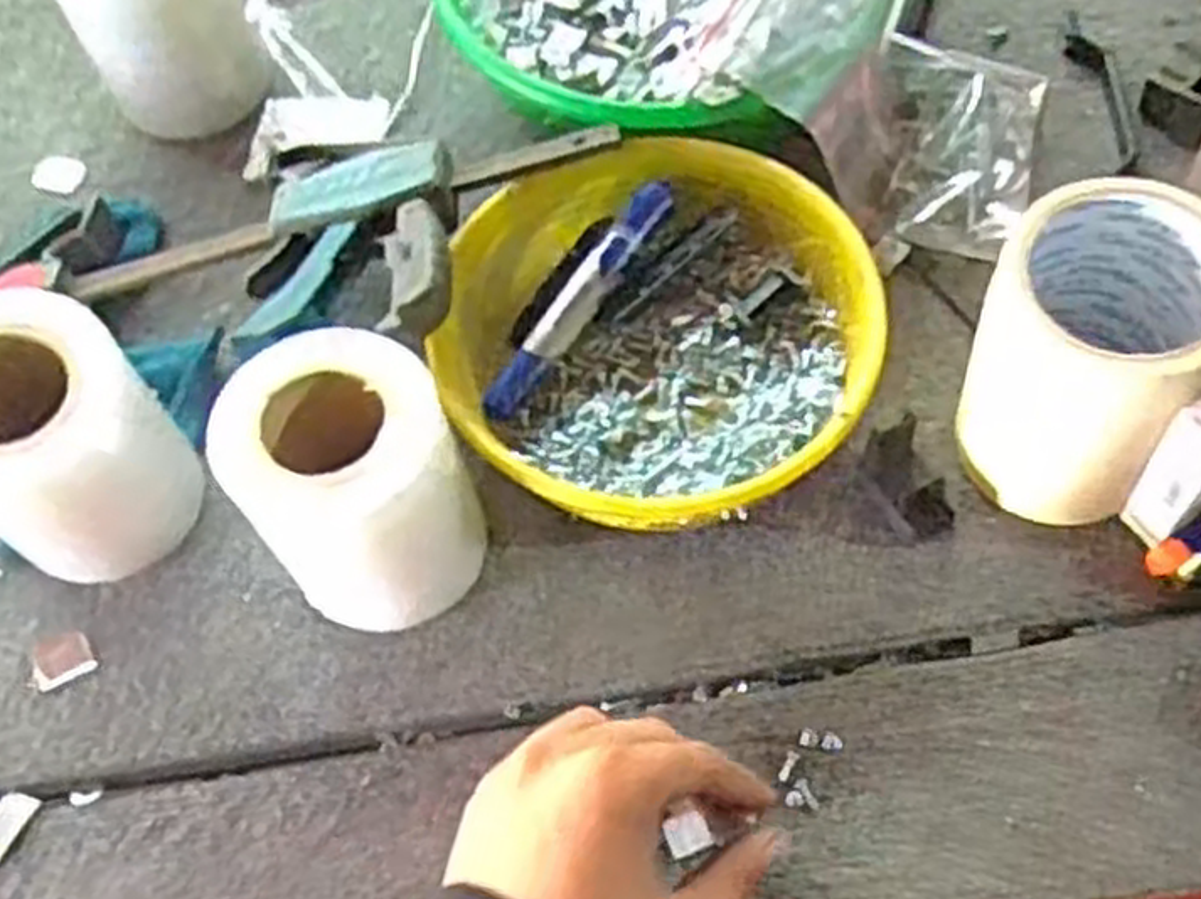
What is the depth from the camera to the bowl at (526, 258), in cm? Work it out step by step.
Edge pixels: (423, 339), (890, 339)
Physical size across the line of sight ≈ 21.2 cm
Size in pixels = 890 - 423 = 467 px
Focal length ≈ 1240 px
Distance from the camera = focal length * physical size / size in pixels = 1240 * 21.2 / 467 = 56.3 cm
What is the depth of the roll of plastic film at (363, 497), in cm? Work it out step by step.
Edge pixels: (257, 353), (453, 608)
Physical size across the line of sight ≈ 13.3 cm
Size in pixels = sqrt((453 - 257)^2 + (608 - 353)^2) = 322 px
Distance from the camera = focal length * physical size / size in pixels = 1240 * 13.3 / 322 = 51.2 cm
